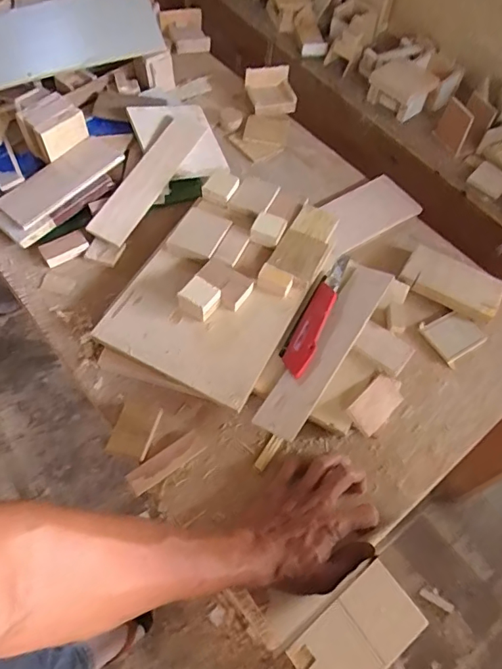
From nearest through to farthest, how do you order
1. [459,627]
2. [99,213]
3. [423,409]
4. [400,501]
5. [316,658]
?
[316,658], [400,501], [423,409], [99,213], [459,627]

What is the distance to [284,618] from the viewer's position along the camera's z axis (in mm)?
455

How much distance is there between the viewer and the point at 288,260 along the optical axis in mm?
605

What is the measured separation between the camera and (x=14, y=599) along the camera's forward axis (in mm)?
257

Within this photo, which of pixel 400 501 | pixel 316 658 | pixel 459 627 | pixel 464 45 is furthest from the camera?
pixel 459 627

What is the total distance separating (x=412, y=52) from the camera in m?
0.831

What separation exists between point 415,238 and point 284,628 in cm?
53.3

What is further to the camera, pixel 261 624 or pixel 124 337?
pixel 124 337

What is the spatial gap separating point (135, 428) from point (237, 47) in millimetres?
958

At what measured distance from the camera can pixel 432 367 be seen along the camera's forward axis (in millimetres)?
598

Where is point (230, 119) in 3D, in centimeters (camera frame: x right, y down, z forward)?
(-3.3, -34.5, 78.0)

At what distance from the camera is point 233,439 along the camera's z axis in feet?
1.770

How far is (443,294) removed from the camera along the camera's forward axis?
632 millimetres

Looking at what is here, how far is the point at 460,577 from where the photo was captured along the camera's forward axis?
1.195 metres

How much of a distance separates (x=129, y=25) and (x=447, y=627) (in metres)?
1.453

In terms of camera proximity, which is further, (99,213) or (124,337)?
(99,213)

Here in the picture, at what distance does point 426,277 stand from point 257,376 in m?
0.270

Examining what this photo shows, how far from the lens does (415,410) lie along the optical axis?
57.4 cm

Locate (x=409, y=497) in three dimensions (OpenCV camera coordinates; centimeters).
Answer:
(17.0, 17.5, 52.2)

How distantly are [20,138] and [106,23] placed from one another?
32.9 centimetres

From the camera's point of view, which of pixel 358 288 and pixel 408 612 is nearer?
pixel 408 612

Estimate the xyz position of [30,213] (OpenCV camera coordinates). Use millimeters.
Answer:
(-286, -157, 631)

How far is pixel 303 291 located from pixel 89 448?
0.926 metres
